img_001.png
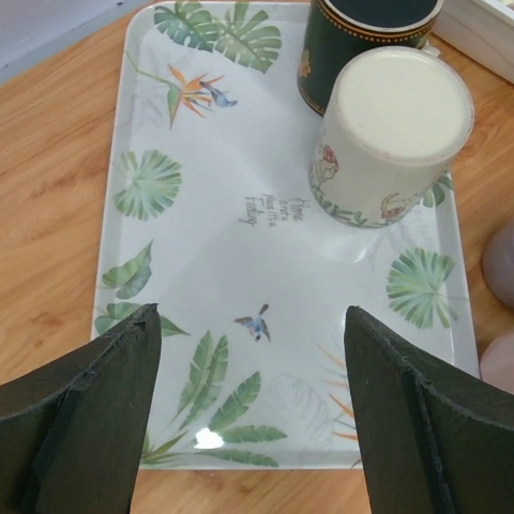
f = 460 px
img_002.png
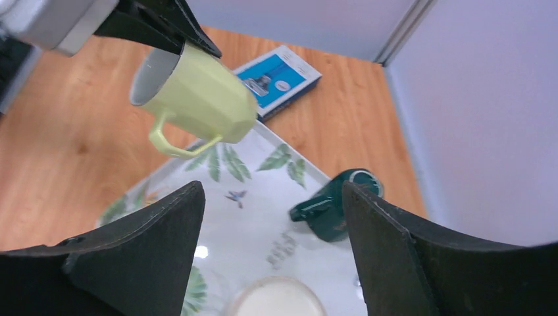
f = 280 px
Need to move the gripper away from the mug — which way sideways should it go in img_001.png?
left
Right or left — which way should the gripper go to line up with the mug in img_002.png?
left
